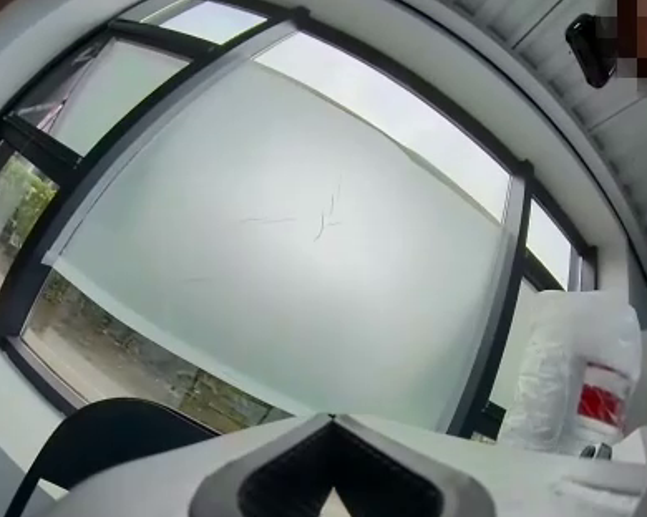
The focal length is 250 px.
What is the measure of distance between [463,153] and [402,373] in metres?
1.19

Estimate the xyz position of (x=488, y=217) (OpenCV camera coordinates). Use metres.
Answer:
(0.820, -0.220, 1.132)

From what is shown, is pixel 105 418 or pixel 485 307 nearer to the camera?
pixel 105 418

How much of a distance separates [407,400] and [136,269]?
3.390 feet

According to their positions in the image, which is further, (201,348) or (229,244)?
(229,244)

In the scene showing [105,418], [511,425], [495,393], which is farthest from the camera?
[495,393]

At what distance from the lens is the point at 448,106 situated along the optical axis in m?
1.27

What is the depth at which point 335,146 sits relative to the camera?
3.341 feet

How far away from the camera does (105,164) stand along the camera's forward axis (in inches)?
27.76

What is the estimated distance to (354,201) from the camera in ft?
3.16

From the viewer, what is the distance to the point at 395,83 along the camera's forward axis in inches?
50.15

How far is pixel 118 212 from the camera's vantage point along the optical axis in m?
0.75

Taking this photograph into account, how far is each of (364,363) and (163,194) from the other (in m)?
0.91

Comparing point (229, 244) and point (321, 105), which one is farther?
point (321, 105)

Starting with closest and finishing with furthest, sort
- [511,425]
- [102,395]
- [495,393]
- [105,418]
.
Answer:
[105,418] → [511,425] → [102,395] → [495,393]

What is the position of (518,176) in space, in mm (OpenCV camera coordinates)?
(1137, -513, 1253)

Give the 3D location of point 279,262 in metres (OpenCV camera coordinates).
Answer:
(-0.145, 0.013, 0.828)

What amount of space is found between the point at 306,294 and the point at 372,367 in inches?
13.35

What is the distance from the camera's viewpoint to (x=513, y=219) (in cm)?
111.7

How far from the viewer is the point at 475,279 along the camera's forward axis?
1.01 metres

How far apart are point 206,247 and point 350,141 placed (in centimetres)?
72.7

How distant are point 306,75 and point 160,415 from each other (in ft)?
4.65

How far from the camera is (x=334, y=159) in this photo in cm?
99.6
